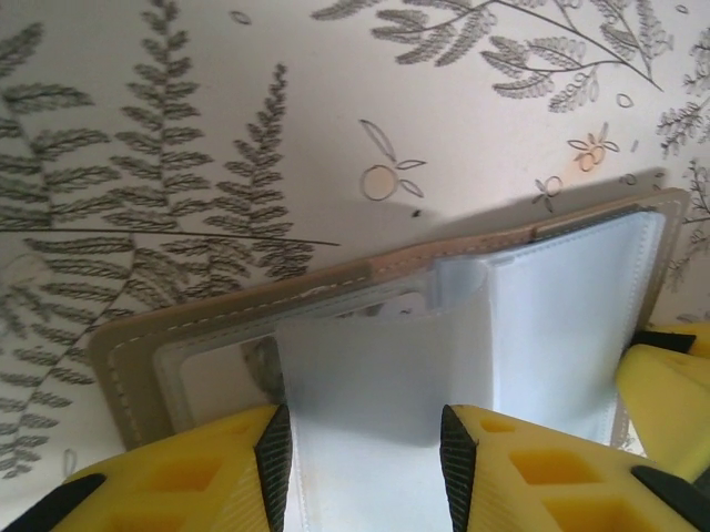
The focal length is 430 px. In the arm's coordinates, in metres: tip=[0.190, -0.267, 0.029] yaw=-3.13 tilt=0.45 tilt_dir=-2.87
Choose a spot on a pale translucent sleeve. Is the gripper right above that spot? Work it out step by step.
Pale translucent sleeve: at (377, 366)
Where the gripper would land: (353, 406)
Error right in the picture ≈ 0.006 m
Error up in the picture ≈ 0.009 m
Picture right, in the arm's axes = (cos(yaw), sin(yaw)) = (cos(-3.13), sin(-3.13)) = (-1.000, -0.012)
Picture up, in the arm's axes = (-sin(yaw), cos(yaw)) = (0.012, -1.000)
Move = error right × picture right + error up × picture up = 0.006 × (-1.000, -0.012) + 0.009 × (0.012, -1.000) = (-0.006, -0.009) m
Goal = tip + move = (0.190, -0.267) + (-0.006, -0.009) = (0.184, -0.276) m
Distance to move = √((-0.006)² + (-0.009)²) = 0.011 m
Lined up (within 0.02 m)? 0.011 < 0.02, so yes
